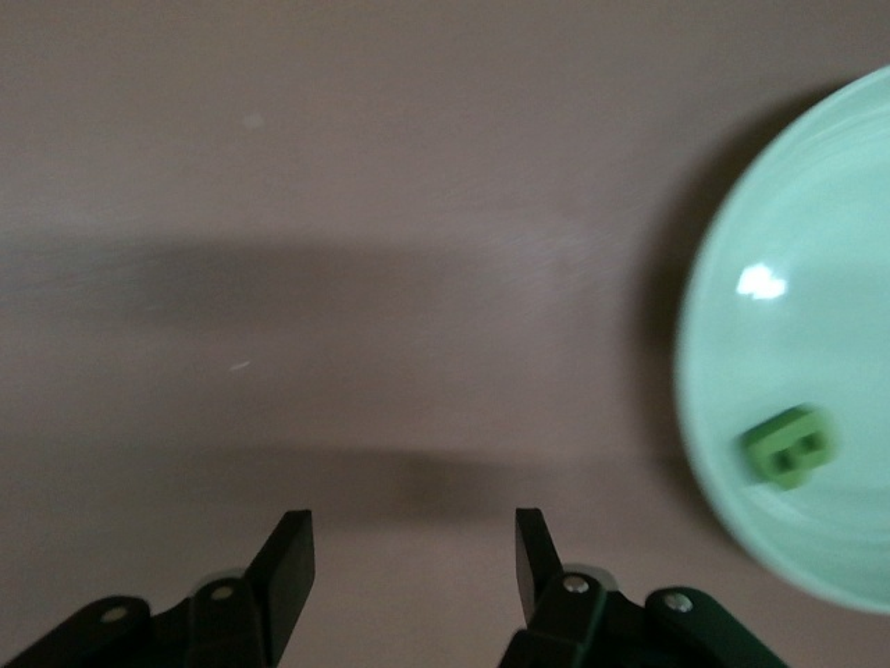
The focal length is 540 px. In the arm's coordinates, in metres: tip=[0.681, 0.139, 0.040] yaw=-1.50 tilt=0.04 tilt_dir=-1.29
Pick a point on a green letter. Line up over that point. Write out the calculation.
Green letter: pixel (787, 447)
Where the gripper would land: (414, 482)
Gap right in the image: about 0.140 m
Gap up in the image: about 0.013 m
Image right, in the arm's axes = (cos(yaw), sin(yaw)) = (cos(-1.50), sin(-1.50)) = (0.071, -0.997)
Image up, in the arm's axes = (-sin(yaw), cos(yaw)) = (0.997, 0.071)
Move = gap right * image right + gap up * image up = 0.140 * (0.071, -0.997) + 0.013 * (0.997, 0.071) = (0.023, -0.139) m
New position = tip + move = (0.681, 0.139) + (0.023, -0.139) = (0.704, 0.000) m
Distance to move = sqrt(0.023^2 + (-0.139)^2) = 0.141 m
Lined up already (within 0.02 m)? 0.141 >= 0.02, so no
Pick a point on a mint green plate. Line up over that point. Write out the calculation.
Mint green plate: pixel (793, 320)
Where the gripper would land: (414, 482)
Gap right in the image: about 0.143 m
Gap up in the image: about 0.060 m
Image right, in the arm's axes = (cos(yaw), sin(yaw)) = (cos(-1.50), sin(-1.50)) = (0.071, -0.997)
Image up, in the arm's axes = (-sin(yaw), cos(yaw)) = (0.997, 0.071)
Move = gap right * image right + gap up * image up = 0.143 * (0.071, -0.997) + 0.060 * (0.997, 0.071) = (0.070, -0.138) m
New position = tip + move = (0.681, 0.139) + (0.070, -0.138) = (0.751, 0.001) m
Distance to move = sqrt(0.070^2 + (-0.138)^2) = 0.155 m
Lined up already (within 0.02 m)? 0.155 >= 0.02, so no
